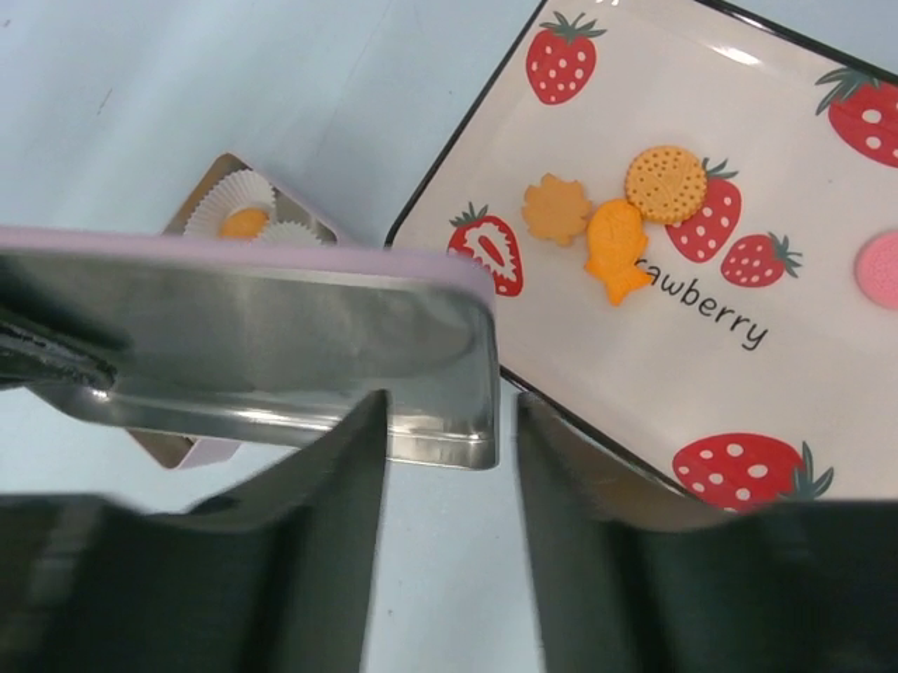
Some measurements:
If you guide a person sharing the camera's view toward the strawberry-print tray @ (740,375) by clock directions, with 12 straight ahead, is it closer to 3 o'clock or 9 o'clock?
3 o'clock
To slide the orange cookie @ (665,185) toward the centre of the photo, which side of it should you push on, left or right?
Right
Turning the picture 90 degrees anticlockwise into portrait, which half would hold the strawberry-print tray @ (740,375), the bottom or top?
Top
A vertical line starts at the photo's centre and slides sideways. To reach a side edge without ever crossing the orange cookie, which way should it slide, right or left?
Left
